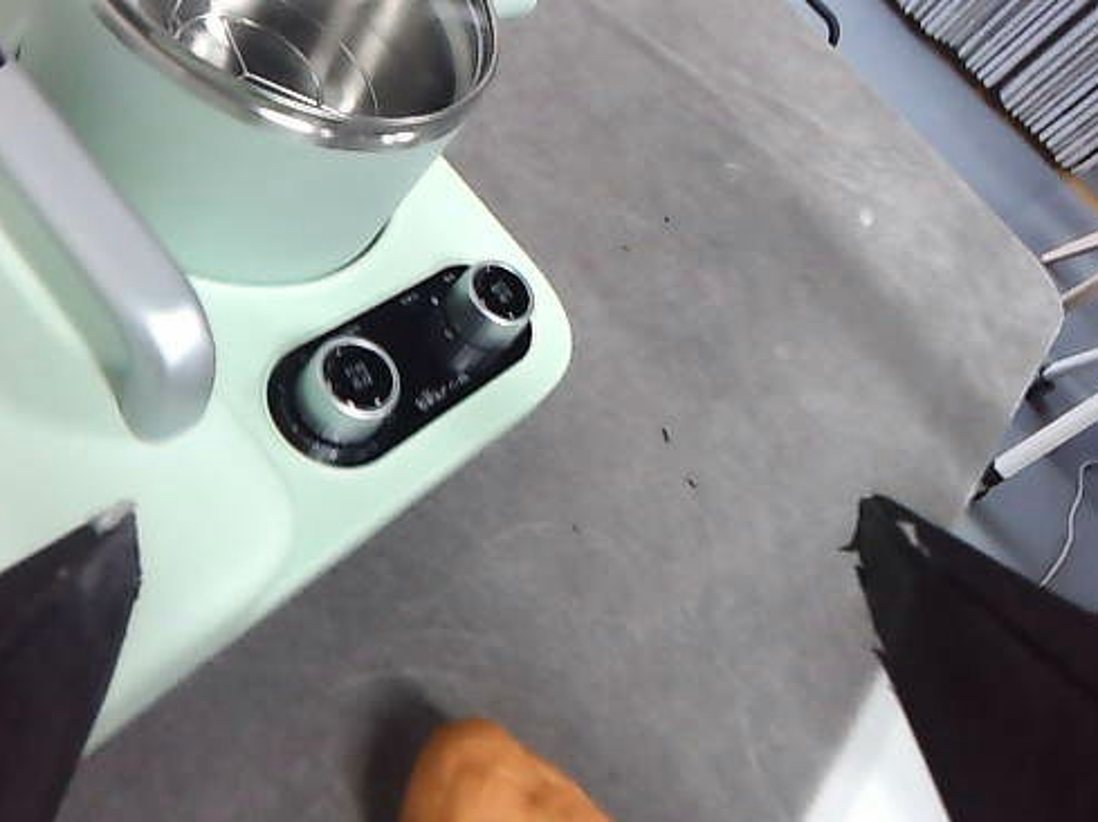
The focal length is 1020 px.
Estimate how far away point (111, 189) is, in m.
0.285
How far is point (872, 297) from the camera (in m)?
0.704
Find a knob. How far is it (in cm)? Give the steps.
Location: (351, 387)
Edge pixels: (316, 431), (378, 349)
Size in the image = sqrt((378 - 316)^2 + (431 - 349)^2) = 103 px
True size ≈ 3.6 cm
Depth = focal length * true size / size in the image = 1020 * 3.6 / 103 = 35.7 cm
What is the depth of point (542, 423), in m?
0.489
